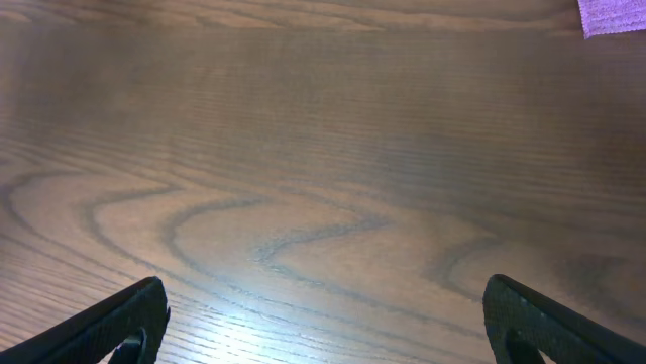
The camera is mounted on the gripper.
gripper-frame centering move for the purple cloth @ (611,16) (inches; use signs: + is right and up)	+9, +3
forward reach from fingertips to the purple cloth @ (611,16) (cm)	22
